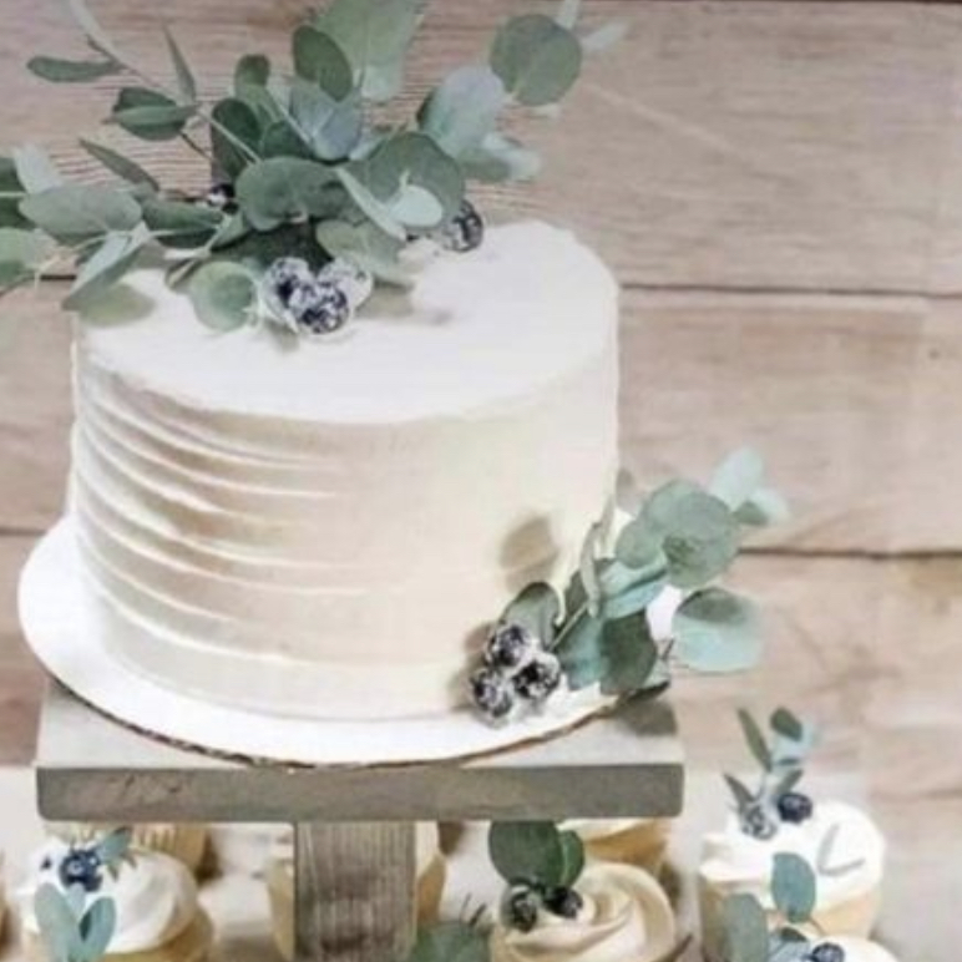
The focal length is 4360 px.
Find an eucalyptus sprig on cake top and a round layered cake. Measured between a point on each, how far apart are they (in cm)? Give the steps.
Eucalyptus sprig on cake top: at (636, 598), depth ≈ 153.0 cm
Round layered cake: at (340, 477), depth ≈ 148.6 cm
Gap in the image plane ≈ 11.0 cm
Depth gap = 153.0 − 148.6 = 4.4 cm
Distance = √(gap in the image plane² + depth gap²) = √(11.0² + 4.4²) = 11.8 cm
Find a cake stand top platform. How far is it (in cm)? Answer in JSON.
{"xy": [428, 791], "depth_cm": 152.7}
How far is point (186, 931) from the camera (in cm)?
175.4
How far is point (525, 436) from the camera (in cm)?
149.9
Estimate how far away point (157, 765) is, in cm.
152.7
